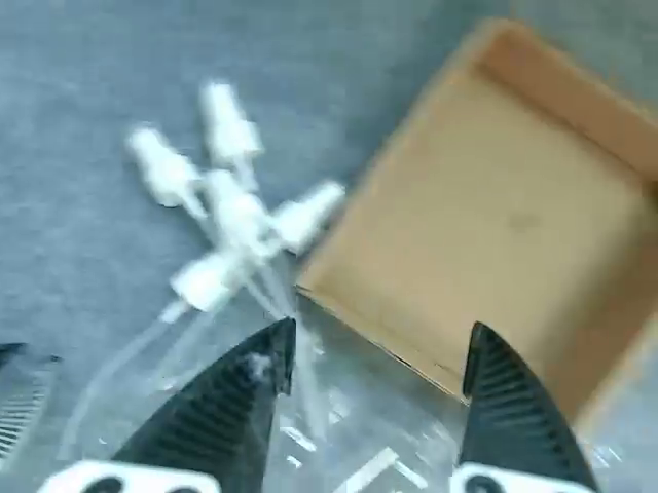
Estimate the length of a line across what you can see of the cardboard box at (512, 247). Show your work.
Real size: about 15.3 cm
Edges: (423, 375), (618, 96)
Size in the image = sqrt((618 - 423)^2 + (375 - 96)^2) = 340 px
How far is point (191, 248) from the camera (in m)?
0.25
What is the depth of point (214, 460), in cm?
8.1
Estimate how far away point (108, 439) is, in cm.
25.0
